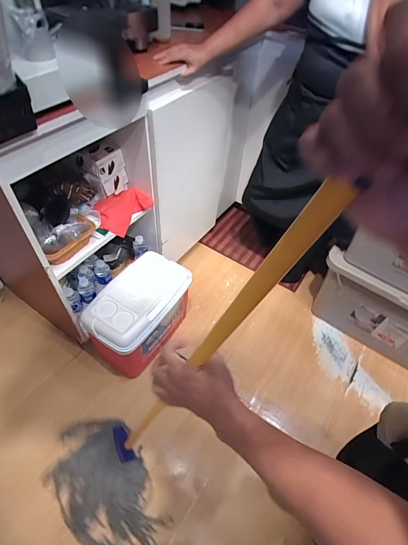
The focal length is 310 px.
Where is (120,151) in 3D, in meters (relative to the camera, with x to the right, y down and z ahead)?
(-0.284, -0.411, 1.064)

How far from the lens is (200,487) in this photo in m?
1.055

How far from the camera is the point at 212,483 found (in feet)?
3.503

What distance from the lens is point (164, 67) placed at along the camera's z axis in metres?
0.988

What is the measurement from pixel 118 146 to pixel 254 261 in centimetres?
91.5

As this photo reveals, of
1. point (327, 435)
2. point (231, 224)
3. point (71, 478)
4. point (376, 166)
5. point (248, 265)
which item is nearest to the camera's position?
point (376, 166)

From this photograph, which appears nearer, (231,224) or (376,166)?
(376,166)

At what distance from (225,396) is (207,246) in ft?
4.541

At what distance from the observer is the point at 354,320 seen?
1325mm

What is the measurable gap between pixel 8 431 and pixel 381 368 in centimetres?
151.3

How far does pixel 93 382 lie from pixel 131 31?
1242mm

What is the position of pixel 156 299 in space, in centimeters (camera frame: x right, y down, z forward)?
(-16.9, 9.5, 112.0)

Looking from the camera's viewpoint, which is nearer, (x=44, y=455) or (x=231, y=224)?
(x=44, y=455)

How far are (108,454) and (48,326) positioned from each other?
23.61 inches

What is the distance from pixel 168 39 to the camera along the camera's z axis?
1075 mm

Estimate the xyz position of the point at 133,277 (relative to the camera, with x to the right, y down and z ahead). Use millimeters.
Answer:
(-260, 19, 1155)

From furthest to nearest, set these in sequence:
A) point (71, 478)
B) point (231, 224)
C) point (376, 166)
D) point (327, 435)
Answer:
point (231, 224) > point (327, 435) > point (71, 478) > point (376, 166)

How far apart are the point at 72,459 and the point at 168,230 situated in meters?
1.058

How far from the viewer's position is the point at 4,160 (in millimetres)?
634

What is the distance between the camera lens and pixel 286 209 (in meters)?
1.262

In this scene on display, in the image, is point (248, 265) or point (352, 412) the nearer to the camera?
point (352, 412)

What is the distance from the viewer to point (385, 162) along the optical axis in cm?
16.0

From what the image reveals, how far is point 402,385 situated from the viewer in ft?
4.414
